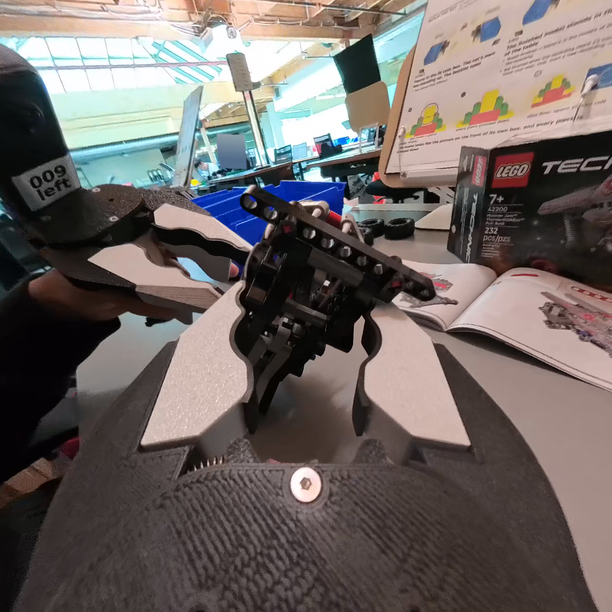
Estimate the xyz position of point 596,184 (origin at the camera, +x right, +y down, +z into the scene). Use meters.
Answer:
(0.248, -0.104, 0.219)

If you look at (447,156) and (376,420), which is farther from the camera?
(447,156)

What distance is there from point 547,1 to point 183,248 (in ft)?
1.696

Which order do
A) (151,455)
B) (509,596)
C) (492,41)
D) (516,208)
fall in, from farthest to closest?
(492,41)
(516,208)
(151,455)
(509,596)

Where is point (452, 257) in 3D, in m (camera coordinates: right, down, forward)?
(0.215, -0.072, 0.378)

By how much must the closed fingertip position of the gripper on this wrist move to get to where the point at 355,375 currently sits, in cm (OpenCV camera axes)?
(4.4, 7.7, 7.7)

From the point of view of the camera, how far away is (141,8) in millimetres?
3719

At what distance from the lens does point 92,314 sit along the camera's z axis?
0.734 feet

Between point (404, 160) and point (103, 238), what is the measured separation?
1.531 feet

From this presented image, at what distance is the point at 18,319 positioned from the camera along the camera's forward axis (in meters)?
0.209

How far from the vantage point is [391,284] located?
0.107m

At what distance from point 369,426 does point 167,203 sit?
212 mm

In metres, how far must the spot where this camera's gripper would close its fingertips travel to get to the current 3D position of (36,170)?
0.182

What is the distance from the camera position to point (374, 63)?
156.6cm

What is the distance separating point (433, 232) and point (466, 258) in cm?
15.0

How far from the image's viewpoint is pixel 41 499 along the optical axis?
0.711 feet

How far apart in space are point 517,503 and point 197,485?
0.063 metres

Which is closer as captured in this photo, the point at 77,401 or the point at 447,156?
the point at 77,401

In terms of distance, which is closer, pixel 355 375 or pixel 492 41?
pixel 355 375

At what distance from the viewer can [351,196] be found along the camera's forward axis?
277.3cm

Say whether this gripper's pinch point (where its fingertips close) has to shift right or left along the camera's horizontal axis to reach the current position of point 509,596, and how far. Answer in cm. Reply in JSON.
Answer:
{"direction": "right", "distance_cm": 3.0}

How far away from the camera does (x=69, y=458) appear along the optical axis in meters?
0.723

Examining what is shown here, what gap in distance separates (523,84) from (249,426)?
504 mm

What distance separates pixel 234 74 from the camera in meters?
2.893

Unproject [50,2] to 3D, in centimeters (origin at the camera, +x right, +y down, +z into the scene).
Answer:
(-320.6, -380.6, 322.3)

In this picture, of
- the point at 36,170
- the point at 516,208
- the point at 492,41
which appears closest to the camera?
the point at 36,170

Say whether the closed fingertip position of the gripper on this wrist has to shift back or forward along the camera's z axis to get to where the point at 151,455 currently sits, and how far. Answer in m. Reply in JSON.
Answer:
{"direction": "back", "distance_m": 0.095}
